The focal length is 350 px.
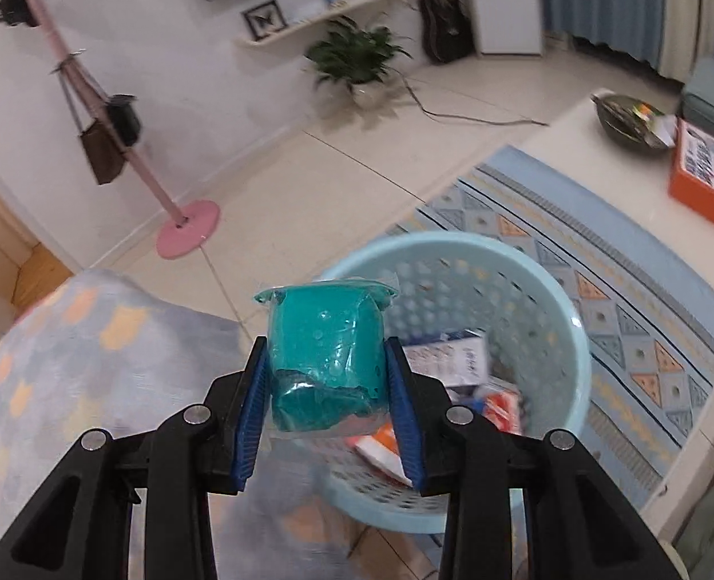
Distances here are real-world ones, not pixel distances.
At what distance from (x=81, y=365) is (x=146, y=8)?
1.576m

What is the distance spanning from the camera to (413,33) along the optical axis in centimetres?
175.1

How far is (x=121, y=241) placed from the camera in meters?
1.542

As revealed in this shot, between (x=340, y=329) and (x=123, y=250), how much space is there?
192.4 cm

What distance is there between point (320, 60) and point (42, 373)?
1.744 m

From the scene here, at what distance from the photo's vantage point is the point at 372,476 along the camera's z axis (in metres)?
0.332

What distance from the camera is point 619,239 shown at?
0.544 meters

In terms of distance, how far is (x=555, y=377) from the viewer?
276 mm

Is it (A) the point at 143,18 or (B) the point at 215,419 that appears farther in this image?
(A) the point at 143,18

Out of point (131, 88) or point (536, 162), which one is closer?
point (536, 162)

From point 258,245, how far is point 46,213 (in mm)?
1141

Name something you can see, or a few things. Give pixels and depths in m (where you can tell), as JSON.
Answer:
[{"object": "light blue perforated basket", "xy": [547, 303], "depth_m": 0.282}, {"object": "potted plant", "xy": [356, 48], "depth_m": 1.419}, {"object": "teal plastic packet", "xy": [324, 350], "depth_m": 0.103}, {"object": "orange box", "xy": [707, 179]}, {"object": "patterned blue rug", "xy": [611, 286], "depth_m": 0.505}, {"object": "pink coat stand", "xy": [145, 172], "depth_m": 1.250}]

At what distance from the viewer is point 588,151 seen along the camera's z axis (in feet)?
2.243

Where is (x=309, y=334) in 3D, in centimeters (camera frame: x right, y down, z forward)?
(-1.4, 1.4, 10.7)

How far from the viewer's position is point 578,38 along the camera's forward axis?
5.399 ft

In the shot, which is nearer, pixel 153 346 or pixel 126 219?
pixel 153 346

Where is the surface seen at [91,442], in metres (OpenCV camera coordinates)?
(-0.061, 0.038, 0.060)

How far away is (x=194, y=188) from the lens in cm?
164.4
